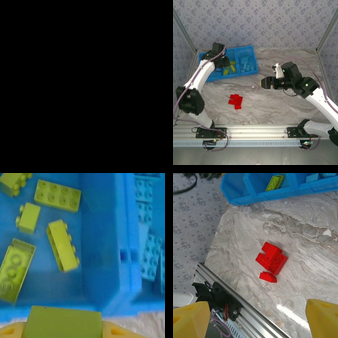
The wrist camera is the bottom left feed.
Input: Of the lime green lego located at x=61, y=328 and the light blue legos located at x=153, y=256, which is a longer way from the camera?
Output: light blue legos
